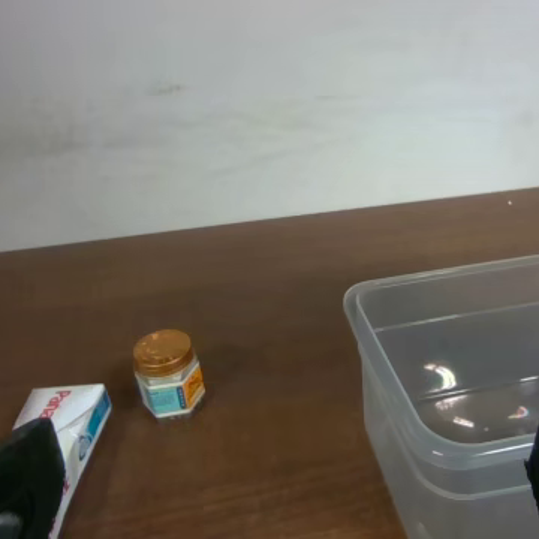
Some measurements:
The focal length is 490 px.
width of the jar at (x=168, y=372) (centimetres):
4.1
